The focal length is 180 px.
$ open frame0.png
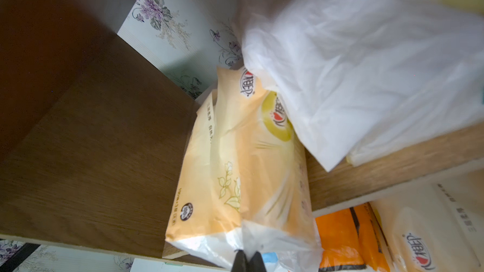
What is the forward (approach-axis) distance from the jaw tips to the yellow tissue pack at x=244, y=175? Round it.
2 centimeters
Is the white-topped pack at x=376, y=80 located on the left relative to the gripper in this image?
no
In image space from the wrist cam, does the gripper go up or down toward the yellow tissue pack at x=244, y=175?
up
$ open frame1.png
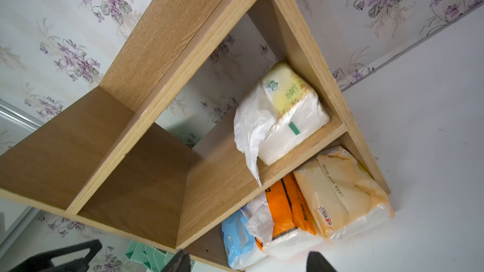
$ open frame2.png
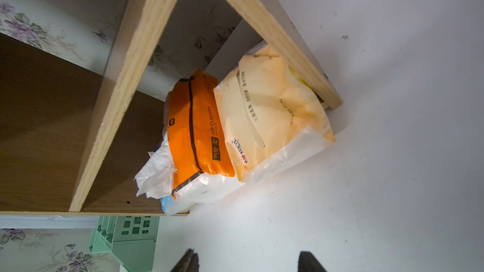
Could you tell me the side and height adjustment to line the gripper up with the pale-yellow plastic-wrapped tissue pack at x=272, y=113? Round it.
2 centimeters to the right and 5 centimeters up
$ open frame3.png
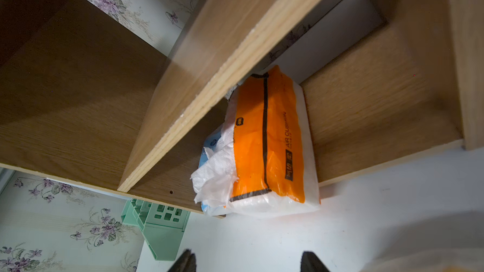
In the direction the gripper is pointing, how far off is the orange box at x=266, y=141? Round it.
9 centimeters
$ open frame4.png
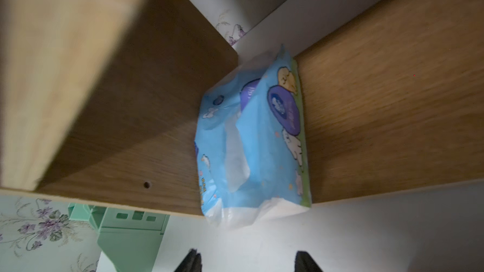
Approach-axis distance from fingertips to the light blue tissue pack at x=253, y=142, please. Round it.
5 centimeters
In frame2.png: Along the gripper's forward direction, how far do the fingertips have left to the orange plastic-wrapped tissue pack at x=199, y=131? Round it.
12 centimeters
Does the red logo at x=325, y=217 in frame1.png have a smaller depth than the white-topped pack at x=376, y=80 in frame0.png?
no
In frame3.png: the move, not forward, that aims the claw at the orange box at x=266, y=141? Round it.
2 centimeters to the right and 3 centimeters up
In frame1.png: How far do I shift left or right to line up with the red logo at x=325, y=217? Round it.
12 centimeters to the right
